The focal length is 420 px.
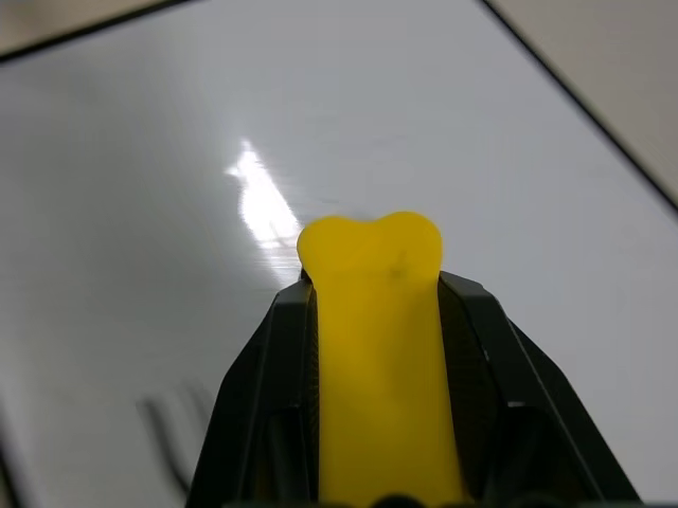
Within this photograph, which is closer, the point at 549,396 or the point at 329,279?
the point at 549,396

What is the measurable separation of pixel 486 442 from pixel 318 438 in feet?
0.091

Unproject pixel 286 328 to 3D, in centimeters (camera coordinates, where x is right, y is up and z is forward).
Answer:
(-0.8, -1.3, 7.5)

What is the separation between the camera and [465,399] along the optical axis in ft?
0.245

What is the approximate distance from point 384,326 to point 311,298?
16 mm

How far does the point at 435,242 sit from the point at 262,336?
0.049m

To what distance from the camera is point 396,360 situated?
0.084 metres

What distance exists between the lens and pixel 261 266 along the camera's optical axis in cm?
11.8

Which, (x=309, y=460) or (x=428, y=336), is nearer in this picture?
(x=309, y=460)

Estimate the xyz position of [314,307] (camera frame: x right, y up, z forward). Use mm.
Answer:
(-4, -11, 86)

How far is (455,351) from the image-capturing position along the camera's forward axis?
7.9 cm

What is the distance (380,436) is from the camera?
0.254 ft

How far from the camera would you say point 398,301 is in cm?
9.1

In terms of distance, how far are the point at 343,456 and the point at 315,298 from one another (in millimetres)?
32

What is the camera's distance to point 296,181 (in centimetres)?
12.8

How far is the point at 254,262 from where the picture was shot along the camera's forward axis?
118mm

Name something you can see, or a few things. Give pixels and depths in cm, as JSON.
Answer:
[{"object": "eraser", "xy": [378, 350], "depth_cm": 8.5}]
